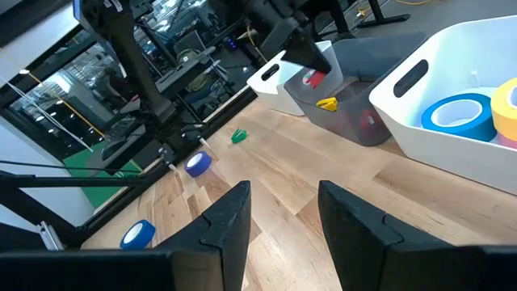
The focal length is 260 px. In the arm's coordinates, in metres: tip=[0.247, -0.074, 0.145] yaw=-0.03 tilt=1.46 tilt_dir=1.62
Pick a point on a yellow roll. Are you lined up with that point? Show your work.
Yellow roll: pixel (503, 103)
Where the gripper would land if lowered straight down: below the picture
Gap right in the picture ≈ 0.148 m
Gap up in the picture ≈ 0.106 m
Picture right, in the arm's axes = (cos(yaw), sin(yaw)) = (cos(-0.03), sin(-0.03)) = (1.000, -0.030)
Picture up, in the arm's axes = (-sin(yaw), cos(yaw)) = (0.030, 1.000)
Move = gap right × picture right + gap up × picture up = 0.148 × (1.000, -0.030) + 0.106 × (0.030, 1.000) = (0.151, 0.102) m
Target = tip + move = (0.247, -0.074) + (0.151, 0.102) = (0.398, 0.028) m
Length of the move = √(0.151² + 0.102²) = 0.182 m
Lined up (within 0.02 m)? 0.182 ≥ 0.02, so no
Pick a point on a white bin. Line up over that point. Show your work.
White bin: pixel (469, 52)
Where the gripper would land if lowered straight down: below the picture
Gap right in the picture ≈ 0.190 m
Gap up in the picture ≈ 0.206 m
Picture right, in the arm's axes = (cos(yaw), sin(yaw)) = (cos(-0.03), sin(-0.03)) = (1.000, -0.030)
Picture up, in the arm's axes = (-sin(yaw), cos(yaw)) = (0.030, 1.000)
Move = gap right × picture right + gap up × picture up = 0.190 × (1.000, -0.030) + 0.206 × (0.030, 1.000) = (0.196, 0.200) m
Target = tip + move = (0.247, -0.074) + (0.196, 0.200) = (0.443, 0.126) m
Length of the move = √(0.196² + 0.200²) = 0.280 m
Lined up already (within 0.02 m)? 0.280 ≥ 0.02, so no
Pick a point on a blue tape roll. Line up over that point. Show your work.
Blue tape roll: pixel (458, 116)
Where the gripper would land if lowered straight down: below the picture
Gap right in the picture ≈ 0.138 m
Gap up in the picture ≈ 0.157 m
Picture right, in the arm's axes = (cos(yaw), sin(yaw)) = (cos(-0.03), sin(-0.03)) = (1.000, -0.030)
Picture up, in the arm's axes = (-sin(yaw), cos(yaw)) = (0.030, 1.000)
Move = gap right × picture right + gap up × picture up = 0.138 × (1.000, -0.030) + 0.157 × (0.030, 1.000) = (0.143, 0.153) m
Target = tip + move = (0.247, -0.074) + (0.143, 0.153) = (0.390, 0.079) m
Length of the move = √(0.143² + 0.153²) = 0.209 m
Lined up already (within 0.02 m)? 0.209 ≥ 0.02, so no
